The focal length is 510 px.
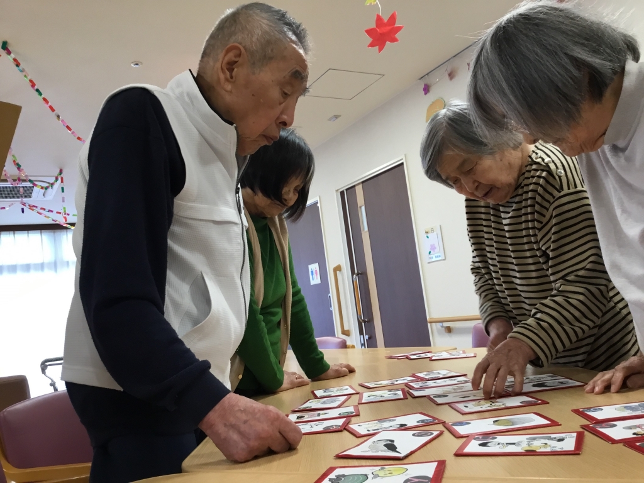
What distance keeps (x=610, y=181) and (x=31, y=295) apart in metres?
8.52

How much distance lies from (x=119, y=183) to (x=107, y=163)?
48mm

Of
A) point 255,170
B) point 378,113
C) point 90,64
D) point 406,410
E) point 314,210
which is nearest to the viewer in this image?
point 406,410

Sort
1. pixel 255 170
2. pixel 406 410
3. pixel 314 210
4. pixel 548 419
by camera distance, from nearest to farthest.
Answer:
1. pixel 548 419
2. pixel 406 410
3. pixel 255 170
4. pixel 314 210

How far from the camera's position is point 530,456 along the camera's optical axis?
65cm

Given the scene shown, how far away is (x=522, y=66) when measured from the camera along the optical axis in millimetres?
962

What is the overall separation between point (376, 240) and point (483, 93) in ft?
14.2

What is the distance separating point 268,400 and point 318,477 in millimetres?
731

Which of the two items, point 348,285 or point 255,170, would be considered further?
point 348,285

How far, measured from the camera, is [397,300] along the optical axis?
16.8ft

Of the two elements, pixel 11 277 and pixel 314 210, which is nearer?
pixel 314 210

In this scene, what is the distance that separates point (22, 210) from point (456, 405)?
24.3ft

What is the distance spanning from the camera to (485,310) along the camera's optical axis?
162 centimetres

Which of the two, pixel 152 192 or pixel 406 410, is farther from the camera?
pixel 406 410

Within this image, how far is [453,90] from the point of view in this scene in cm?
422

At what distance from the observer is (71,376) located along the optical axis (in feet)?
2.77

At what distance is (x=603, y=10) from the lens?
40.8 inches

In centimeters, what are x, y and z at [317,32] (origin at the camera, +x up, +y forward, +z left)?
(145, 356, 3)

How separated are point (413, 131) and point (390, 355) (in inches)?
122

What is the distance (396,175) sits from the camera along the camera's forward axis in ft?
16.5

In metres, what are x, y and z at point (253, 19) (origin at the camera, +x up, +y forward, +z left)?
(0.46, 1.06, 0.14)

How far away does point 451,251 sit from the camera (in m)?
4.41

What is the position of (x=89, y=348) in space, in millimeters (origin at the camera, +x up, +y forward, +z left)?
(-175, 838, 379)
